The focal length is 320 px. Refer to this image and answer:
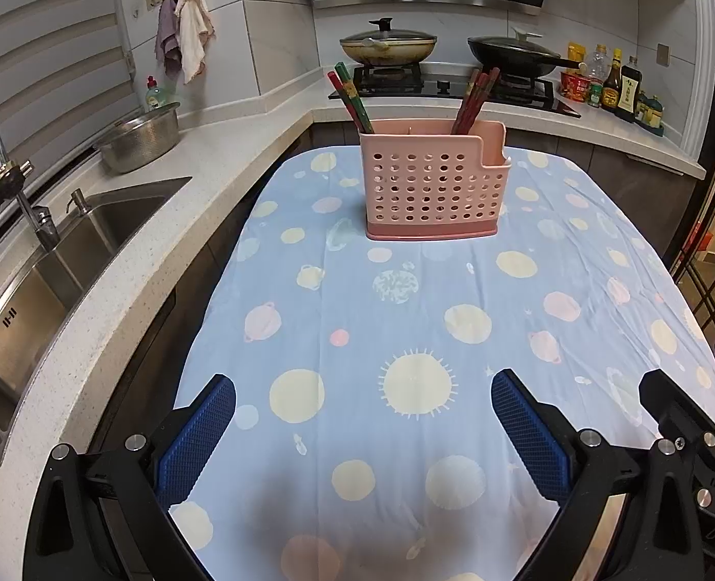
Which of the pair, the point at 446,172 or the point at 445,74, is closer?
the point at 446,172

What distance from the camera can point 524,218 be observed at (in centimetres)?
42.7

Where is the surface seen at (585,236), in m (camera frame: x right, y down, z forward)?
(0.353, -0.082, 0.391)

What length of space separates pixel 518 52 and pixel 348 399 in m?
0.997

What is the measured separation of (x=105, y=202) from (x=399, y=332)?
719 millimetres

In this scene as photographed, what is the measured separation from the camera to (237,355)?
0.306m

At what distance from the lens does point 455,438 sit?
0.234 m

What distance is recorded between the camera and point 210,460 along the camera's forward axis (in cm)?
23.0

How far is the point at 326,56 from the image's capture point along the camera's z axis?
1.073 metres

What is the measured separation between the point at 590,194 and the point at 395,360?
1.733 feet

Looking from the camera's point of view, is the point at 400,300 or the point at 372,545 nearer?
the point at 372,545

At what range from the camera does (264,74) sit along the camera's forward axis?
0.713 meters

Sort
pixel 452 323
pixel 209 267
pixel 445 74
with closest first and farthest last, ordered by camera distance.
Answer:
pixel 452 323
pixel 209 267
pixel 445 74

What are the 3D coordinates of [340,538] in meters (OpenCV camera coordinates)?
(-0.014, 0.188, 0.184)

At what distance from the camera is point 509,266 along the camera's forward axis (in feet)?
1.182

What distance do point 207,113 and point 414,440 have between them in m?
0.975

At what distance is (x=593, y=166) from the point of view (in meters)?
0.668

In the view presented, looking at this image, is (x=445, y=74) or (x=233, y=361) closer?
(x=233, y=361)

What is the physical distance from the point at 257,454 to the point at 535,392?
0.837ft

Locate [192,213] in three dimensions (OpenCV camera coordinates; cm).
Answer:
(-23.6, -10.8, 39.9)

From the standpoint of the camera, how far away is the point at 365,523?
0.630 ft

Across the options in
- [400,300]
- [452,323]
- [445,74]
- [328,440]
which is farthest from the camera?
[445,74]

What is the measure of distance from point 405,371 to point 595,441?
8.88 inches
